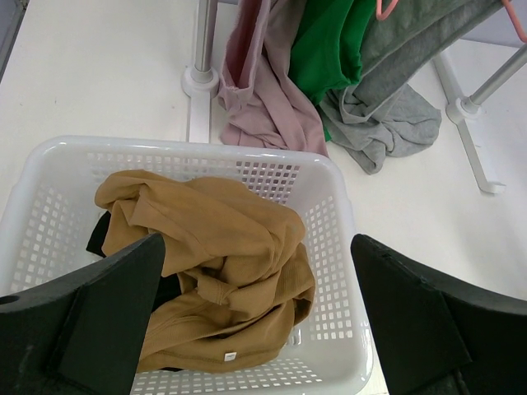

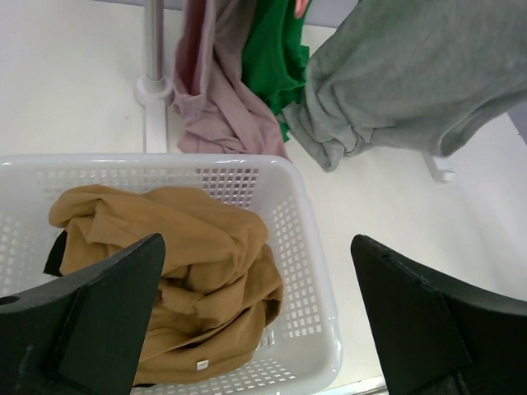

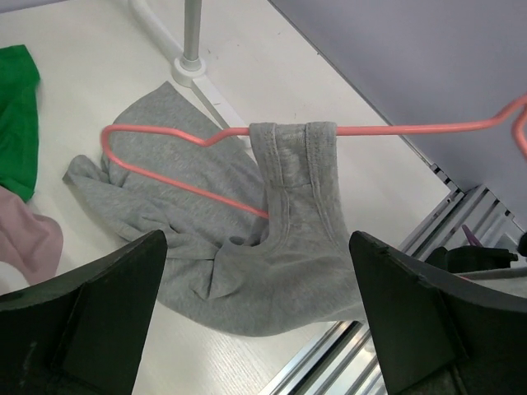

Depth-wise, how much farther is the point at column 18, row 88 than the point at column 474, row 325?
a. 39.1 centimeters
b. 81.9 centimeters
a
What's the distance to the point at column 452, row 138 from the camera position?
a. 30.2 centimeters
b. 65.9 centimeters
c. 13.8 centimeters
b
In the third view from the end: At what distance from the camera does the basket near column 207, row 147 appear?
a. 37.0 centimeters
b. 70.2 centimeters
a
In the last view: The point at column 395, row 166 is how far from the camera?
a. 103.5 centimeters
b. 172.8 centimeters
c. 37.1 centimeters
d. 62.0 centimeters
d
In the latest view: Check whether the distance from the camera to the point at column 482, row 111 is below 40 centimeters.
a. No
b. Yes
a
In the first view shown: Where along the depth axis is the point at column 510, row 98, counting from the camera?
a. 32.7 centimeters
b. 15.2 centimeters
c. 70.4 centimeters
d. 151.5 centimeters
c
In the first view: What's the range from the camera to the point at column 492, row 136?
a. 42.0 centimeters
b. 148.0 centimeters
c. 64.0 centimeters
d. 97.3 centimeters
c
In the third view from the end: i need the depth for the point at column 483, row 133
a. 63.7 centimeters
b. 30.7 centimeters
a
